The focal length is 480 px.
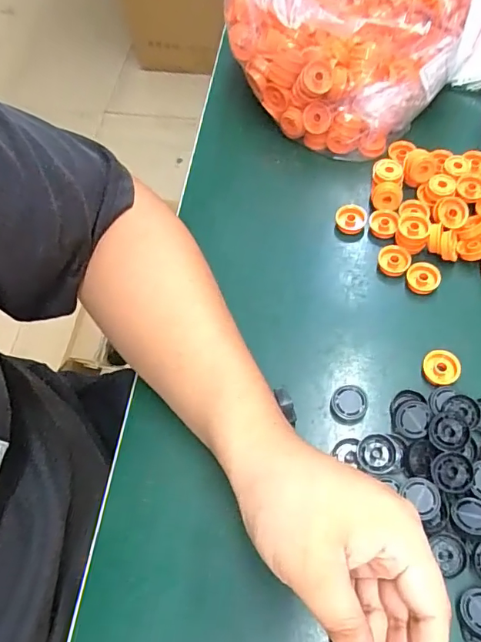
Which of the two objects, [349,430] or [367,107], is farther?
[367,107]

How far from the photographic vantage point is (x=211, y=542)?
30.5 cm

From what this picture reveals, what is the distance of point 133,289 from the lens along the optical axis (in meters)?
0.316

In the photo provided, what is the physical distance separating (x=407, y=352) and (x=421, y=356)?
0.010 m

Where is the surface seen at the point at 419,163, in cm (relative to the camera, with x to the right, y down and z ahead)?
(15.4, -13.4, 39.6)

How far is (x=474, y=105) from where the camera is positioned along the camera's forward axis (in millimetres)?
452

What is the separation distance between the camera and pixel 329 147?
17.28 inches

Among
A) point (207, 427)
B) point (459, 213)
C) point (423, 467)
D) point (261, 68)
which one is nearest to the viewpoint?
point (207, 427)

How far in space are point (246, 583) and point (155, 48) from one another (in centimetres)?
185.9

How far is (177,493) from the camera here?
0.321 meters

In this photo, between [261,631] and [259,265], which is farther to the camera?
[259,265]

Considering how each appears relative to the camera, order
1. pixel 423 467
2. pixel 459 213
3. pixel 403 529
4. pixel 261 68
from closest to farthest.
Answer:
pixel 403 529
pixel 423 467
pixel 459 213
pixel 261 68

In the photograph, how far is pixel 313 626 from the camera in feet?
0.903

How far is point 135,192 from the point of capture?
1.145 ft

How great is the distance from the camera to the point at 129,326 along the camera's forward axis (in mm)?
313

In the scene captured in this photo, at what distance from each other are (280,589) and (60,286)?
0.232 metres

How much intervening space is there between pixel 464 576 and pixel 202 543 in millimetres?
162

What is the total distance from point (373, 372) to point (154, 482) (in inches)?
6.74

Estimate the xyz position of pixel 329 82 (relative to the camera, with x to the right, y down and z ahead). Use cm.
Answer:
(7.5, -19.9, 39.7)

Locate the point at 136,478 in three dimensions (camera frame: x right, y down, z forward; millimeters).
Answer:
(-68, 106, 332)

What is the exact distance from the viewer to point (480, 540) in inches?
10.83

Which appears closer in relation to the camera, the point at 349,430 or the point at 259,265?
the point at 349,430

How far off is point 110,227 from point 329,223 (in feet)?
0.599
